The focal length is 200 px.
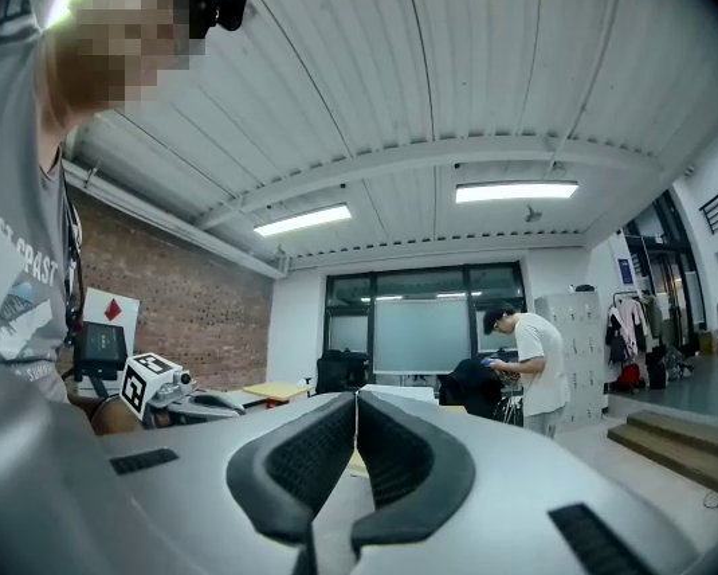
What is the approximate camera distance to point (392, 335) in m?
3.584

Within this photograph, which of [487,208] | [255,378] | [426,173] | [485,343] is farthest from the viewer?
[255,378]

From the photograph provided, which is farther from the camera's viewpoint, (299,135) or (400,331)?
(400,331)

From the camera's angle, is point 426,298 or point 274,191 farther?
point 426,298

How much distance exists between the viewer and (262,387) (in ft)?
6.918

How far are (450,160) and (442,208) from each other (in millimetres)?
1040

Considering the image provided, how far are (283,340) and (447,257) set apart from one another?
3.433 meters

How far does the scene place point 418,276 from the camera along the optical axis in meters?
3.742

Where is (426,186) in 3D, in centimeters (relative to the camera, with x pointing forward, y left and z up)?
(208.9, -74.8, 113.6)

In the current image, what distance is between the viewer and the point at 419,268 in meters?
3.717

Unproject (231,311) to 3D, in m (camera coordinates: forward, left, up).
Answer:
(3.184, 2.220, -0.400)

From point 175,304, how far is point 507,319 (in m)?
3.793

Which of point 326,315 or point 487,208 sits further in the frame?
point 326,315

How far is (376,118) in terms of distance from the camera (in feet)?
4.442

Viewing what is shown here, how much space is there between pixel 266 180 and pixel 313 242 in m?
1.556

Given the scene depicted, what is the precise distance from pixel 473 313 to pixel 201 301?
4.384m

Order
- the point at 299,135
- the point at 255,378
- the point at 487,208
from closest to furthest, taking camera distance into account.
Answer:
1. the point at 299,135
2. the point at 487,208
3. the point at 255,378

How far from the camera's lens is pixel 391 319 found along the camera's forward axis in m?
3.675

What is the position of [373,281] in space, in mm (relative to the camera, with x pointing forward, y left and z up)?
(3938, -286, 119)

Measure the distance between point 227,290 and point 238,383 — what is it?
5.476ft

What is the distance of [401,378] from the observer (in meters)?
3.360

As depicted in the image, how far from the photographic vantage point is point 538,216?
67.21 inches

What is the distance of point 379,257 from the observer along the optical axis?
354.9 centimetres
